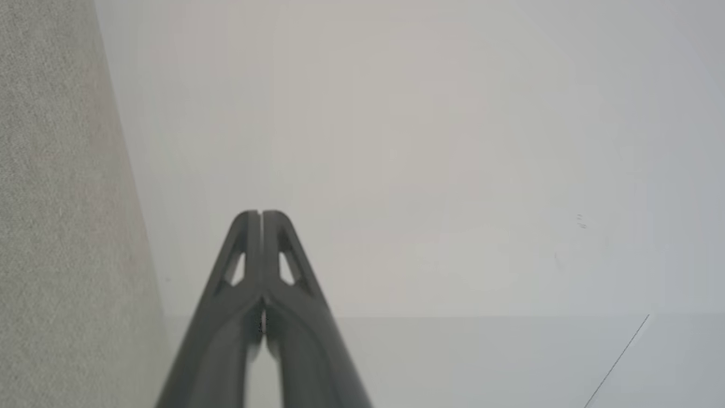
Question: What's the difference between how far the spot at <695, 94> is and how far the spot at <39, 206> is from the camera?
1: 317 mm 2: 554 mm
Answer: 1

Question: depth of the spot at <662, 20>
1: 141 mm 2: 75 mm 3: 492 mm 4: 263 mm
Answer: 3

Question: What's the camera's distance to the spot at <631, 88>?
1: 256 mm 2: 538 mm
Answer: 2

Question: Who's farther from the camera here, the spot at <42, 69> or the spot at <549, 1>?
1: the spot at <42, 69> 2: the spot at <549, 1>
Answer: 2

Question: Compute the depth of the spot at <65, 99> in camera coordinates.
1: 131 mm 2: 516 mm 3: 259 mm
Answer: 3

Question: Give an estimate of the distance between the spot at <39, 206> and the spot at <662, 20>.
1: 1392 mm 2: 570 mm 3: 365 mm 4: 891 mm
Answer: 2

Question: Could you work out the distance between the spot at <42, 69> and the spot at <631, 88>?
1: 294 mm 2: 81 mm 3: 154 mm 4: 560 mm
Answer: 4

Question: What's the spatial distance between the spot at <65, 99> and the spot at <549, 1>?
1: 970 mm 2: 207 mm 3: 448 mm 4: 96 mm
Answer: 3

